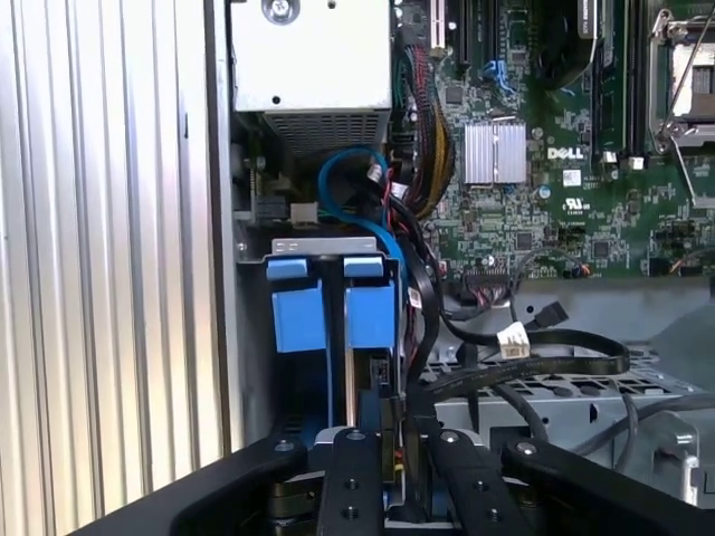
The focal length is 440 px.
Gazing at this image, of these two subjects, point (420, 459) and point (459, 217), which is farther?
point (459, 217)

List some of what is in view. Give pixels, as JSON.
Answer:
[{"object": "black disk wire", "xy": [413, 372]}]

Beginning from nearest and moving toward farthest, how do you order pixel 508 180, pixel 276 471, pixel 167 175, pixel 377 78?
pixel 276 471, pixel 377 78, pixel 508 180, pixel 167 175

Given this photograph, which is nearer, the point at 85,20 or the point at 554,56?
the point at 554,56

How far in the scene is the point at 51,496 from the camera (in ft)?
1.144

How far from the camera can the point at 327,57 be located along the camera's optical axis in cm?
17.2

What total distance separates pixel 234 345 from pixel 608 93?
29.8 cm

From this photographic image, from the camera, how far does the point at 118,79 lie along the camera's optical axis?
1.086 ft

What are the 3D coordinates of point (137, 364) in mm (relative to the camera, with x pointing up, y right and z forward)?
(-72, -173, 344)

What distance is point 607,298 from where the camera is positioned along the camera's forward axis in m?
0.340

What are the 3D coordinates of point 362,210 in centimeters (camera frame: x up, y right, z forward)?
(3.6, 0.3, 25.8)

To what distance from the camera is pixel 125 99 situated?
332 millimetres

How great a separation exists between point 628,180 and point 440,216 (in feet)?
0.465

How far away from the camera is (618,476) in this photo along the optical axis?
93mm

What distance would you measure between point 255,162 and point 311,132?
29 mm

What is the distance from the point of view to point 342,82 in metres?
0.172

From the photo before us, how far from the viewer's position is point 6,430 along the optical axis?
34.5cm

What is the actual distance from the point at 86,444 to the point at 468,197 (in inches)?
13.92
